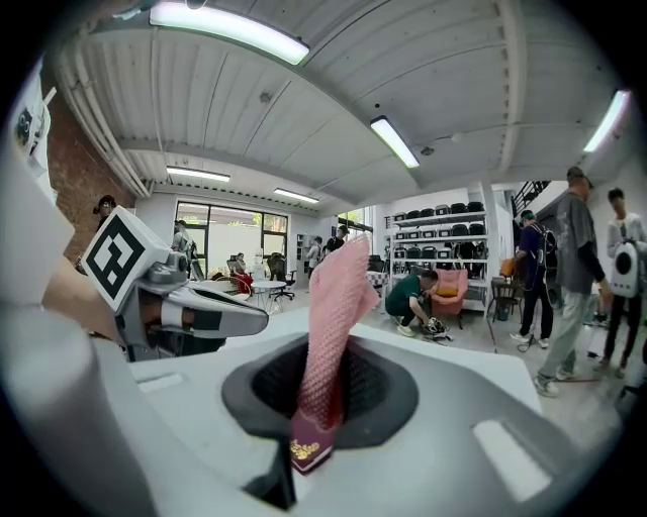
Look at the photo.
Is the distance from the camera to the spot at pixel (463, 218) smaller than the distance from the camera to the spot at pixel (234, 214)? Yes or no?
Yes.

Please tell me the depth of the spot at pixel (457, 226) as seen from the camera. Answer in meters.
2.46

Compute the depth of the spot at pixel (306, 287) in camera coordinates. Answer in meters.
5.32

